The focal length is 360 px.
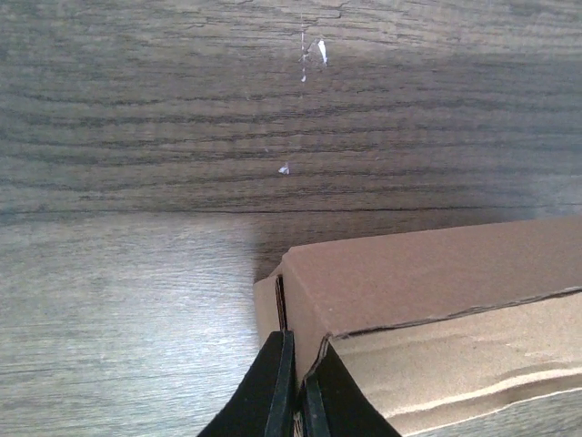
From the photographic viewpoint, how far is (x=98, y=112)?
0.16 m

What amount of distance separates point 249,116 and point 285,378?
13.9 cm

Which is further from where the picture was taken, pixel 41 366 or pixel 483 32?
pixel 483 32

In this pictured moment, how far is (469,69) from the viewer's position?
0.663 feet

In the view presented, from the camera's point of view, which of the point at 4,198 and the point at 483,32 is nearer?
the point at 4,198

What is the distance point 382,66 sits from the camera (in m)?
0.19

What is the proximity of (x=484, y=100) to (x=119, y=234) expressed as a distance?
8.39 inches

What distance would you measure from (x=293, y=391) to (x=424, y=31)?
196 mm

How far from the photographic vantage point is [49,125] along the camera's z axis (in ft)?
0.52

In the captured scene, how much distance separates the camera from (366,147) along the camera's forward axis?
0.636 ft

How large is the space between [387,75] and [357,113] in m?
0.03

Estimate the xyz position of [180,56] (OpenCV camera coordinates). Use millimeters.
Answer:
(-54, -78, 168)

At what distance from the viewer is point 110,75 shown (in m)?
0.16

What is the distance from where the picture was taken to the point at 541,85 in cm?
21.4

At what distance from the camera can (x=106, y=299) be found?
0.570 feet

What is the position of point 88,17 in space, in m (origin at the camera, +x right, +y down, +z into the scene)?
(-0.092, -0.091, 0.158)

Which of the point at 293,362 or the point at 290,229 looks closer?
the point at 293,362
